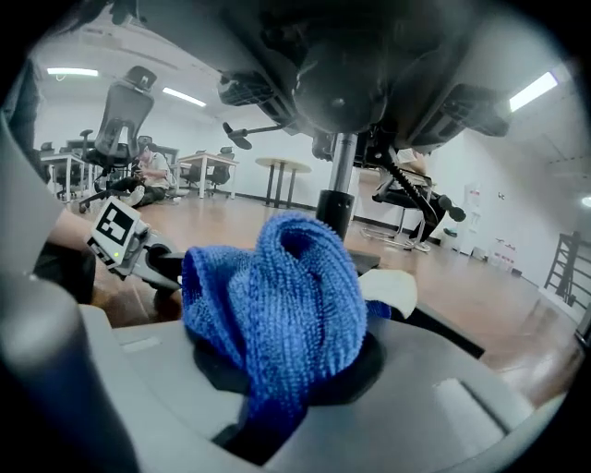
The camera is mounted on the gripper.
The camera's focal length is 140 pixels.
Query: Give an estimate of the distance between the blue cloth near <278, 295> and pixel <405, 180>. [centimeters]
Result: 28.8
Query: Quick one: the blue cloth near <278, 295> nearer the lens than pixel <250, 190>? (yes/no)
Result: Yes.
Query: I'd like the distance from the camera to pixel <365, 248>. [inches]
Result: 33.6
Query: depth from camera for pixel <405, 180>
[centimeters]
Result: 20.6
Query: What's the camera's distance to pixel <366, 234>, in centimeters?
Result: 127.7
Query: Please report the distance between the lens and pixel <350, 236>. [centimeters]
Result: 110.4
